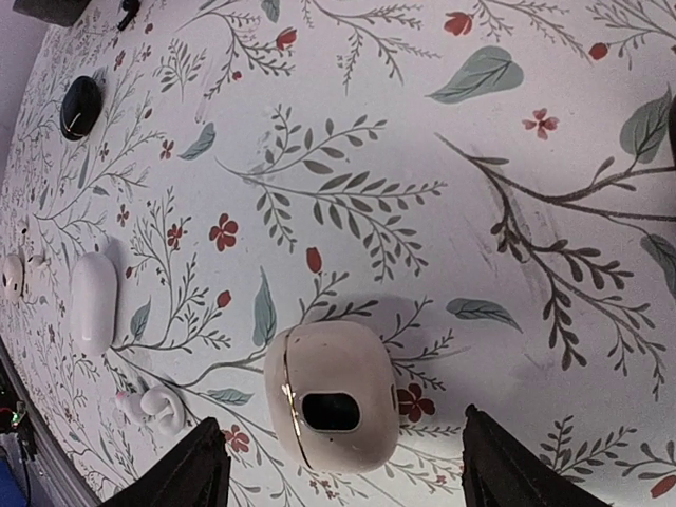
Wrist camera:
<question>Gripper aimed at the white bud, within 2 inches? (Y/N)</question>
<answer>N</answer>
<question>For alignment with the closed white case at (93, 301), what lateral step should the arm take?</question>
<answer>left 5.7 inches</answer>
<question>Given the gripper's current pointing direction, how far ahead of the fingertips is the closed white case?</question>
<answer>3.4 inches</answer>
